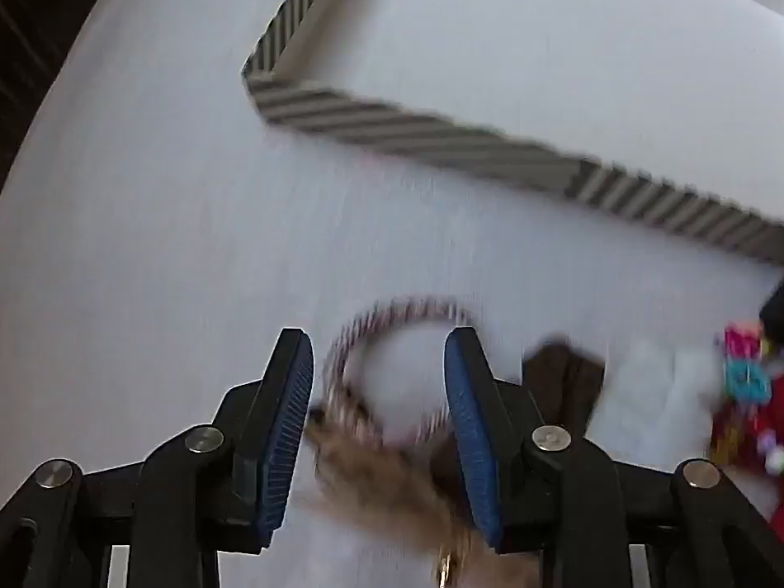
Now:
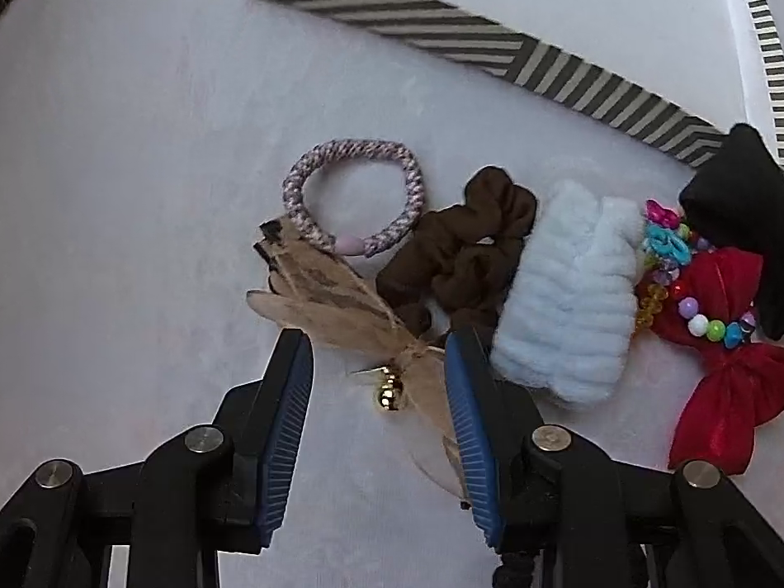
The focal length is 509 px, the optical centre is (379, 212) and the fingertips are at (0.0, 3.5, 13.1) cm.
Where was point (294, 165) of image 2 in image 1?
[333, 341]
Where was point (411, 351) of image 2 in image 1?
[467, 541]
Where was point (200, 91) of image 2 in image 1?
[226, 251]
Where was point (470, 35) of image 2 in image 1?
[521, 160]
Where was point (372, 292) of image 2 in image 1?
[425, 482]
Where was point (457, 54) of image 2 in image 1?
[508, 176]
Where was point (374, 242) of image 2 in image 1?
[426, 425]
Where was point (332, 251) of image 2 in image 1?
[381, 446]
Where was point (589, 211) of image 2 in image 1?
[661, 377]
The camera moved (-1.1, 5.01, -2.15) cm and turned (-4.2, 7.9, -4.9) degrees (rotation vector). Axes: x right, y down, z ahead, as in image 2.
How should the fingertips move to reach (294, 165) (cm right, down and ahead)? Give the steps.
In image 1: (333, 341)
Lens distortion: small
Corrected for the turn = (333, 341) rotated by (4.2, -7.9, 4.9) degrees = (253, 297)
Parallax in y = 297 - 165 = 132 px
Pixels from centre = 297 - 212 = 85 px
Depth = (focal length * move down - pixels from centre * move ahead) / parallax = (509 * 5.01 - 85 * (-2.15)) / 132 = (2550.09 - (-182.75)) / 132 = 2732.84 / 132 = 20.7 cm
Right of the camera = (x - centre x) * depth / focal length = (294 - 379) * 20.7 / 509 = -3.5 cm
Down from the camera = (y - centre y) * depth / focal length = (165 - 212) * 20.7 / 509 = -1.9 cm
From the fingertips = (right, down, depth) - fingertips = (-3.5, -1.9, 20.7) - (0.0, 3.5, 13.1) = (-3.5, -5.4, 7.6) cm
Would closing now pinch that exact spot? no
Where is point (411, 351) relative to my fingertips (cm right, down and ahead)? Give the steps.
In image 1: (467, 541)
Lens distortion: too large to triangulate
Depth by eye ≈ 16.6 cm
Right of the camera ≈ 1.1 cm
Down from the camera ≈ 4.7 cm
From the fingertips = (right, down, depth) - fingertips = (1.1, 4.7, 16.6) - (0.0, 3.5, 13.1) = (1.1, 1.2, 3.5) cm
Would closing now pinch that exact spot? no
